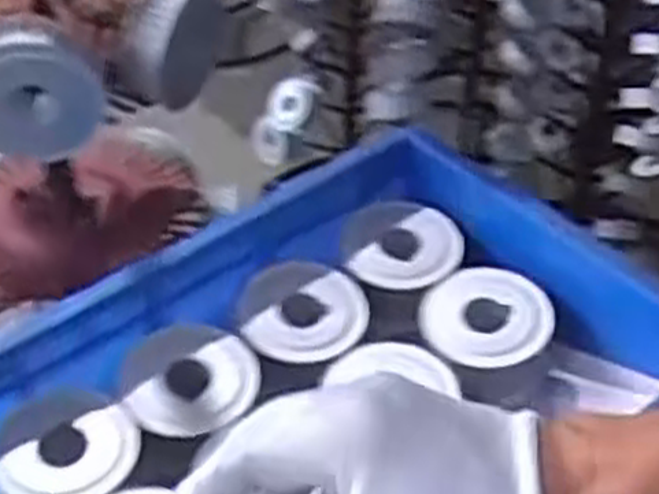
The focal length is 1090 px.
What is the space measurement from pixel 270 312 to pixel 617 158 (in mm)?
421

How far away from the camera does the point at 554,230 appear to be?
0.734 meters

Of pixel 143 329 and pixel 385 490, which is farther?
pixel 143 329

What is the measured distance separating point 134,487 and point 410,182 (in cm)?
28.0

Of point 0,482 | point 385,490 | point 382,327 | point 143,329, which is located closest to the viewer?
point 385,490

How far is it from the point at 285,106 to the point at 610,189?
311mm

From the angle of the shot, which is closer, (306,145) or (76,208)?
(76,208)

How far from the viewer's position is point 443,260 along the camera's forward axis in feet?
2.439

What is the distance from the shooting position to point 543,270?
73.7cm

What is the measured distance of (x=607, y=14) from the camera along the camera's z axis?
0.867m

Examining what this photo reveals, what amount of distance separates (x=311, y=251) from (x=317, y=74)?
0.347 metres

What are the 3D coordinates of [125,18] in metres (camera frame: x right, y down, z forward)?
(-0.142, -0.159, 0.755)

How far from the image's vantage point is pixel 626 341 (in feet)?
2.340

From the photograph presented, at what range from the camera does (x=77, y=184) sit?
924 mm

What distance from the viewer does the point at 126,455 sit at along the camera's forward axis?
64.0 centimetres

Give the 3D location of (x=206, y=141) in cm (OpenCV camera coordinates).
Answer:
(-14.1, -12.1, 125.0)

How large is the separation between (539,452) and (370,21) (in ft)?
2.041

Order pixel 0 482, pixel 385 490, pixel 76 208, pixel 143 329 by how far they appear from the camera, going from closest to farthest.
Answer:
pixel 385 490 → pixel 0 482 → pixel 143 329 → pixel 76 208

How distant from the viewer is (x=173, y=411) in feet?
2.177

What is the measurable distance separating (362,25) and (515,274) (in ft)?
1.063

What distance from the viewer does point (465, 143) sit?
1277 millimetres

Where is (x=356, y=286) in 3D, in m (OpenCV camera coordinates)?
(0.019, 0.027, 0.739)

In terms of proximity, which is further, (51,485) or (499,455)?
(51,485)
